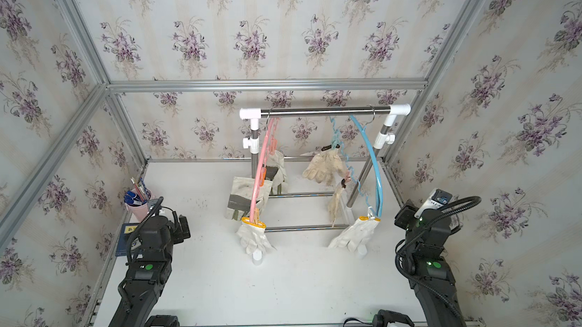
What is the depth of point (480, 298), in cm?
78.4
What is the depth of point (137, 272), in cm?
56.3
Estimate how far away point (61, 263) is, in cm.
76.5
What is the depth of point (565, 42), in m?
0.58
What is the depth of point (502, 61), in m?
0.72
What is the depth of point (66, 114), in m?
0.79
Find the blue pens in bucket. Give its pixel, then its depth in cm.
(140, 195), 98.0 cm
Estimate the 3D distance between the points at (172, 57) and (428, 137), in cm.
101.7
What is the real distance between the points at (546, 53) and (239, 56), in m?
0.83
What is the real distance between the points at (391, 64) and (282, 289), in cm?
88.9
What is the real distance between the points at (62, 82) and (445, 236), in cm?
109.3
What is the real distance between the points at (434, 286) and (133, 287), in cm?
61.2
